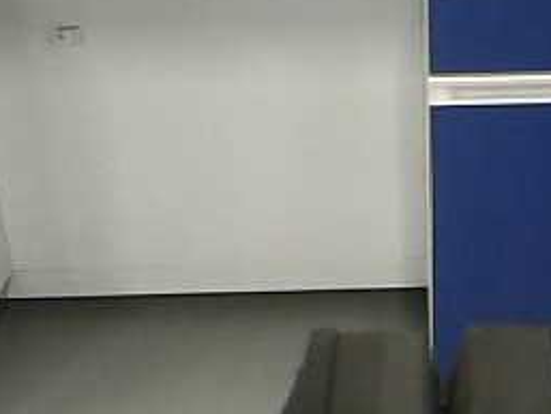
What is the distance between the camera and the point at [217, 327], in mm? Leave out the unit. 1741
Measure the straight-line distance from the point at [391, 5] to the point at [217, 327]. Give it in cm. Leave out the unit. 59.1
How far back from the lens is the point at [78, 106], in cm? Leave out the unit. 165.0
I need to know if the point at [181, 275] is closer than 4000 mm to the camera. Yep.
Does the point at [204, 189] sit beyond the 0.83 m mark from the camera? Yep.
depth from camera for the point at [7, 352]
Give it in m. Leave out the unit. 1.742
